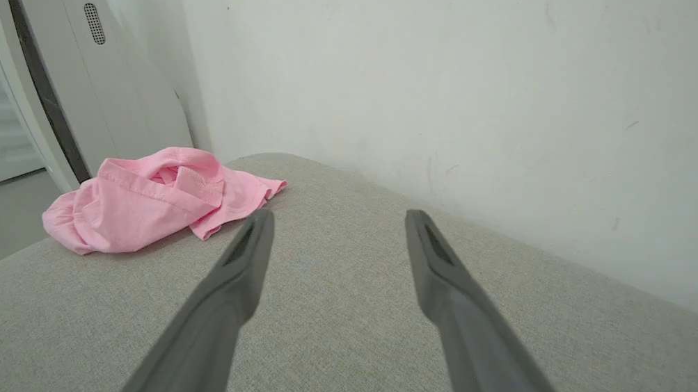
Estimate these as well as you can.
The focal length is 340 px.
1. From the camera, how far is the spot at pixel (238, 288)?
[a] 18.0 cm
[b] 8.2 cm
[b] 8.2 cm
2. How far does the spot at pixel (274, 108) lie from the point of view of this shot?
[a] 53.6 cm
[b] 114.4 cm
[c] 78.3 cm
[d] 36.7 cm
[c] 78.3 cm
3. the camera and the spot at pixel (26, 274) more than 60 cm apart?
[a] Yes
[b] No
[b] No
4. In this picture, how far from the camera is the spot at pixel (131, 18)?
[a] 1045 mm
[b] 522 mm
[a] 1045 mm
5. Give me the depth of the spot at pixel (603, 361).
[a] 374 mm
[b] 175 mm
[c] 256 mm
[c] 256 mm
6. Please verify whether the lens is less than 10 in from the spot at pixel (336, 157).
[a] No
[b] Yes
[a] No
